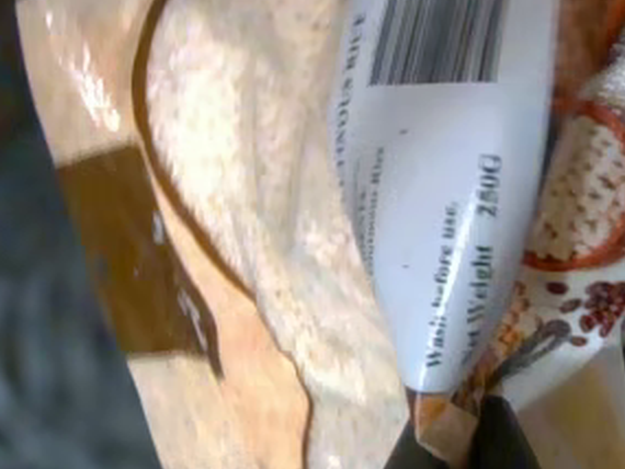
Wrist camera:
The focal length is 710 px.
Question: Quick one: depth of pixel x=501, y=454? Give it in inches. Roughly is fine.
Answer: approx. 3 inches

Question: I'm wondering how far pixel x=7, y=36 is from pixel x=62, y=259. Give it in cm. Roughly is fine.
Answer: approx. 10 centimetres

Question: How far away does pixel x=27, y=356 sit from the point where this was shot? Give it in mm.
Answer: approx. 339 millimetres

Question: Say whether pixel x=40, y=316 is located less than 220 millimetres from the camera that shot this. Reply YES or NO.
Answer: NO

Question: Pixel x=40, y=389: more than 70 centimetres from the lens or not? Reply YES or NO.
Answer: NO

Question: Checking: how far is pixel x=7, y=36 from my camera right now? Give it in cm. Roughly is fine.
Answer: approx. 28 centimetres

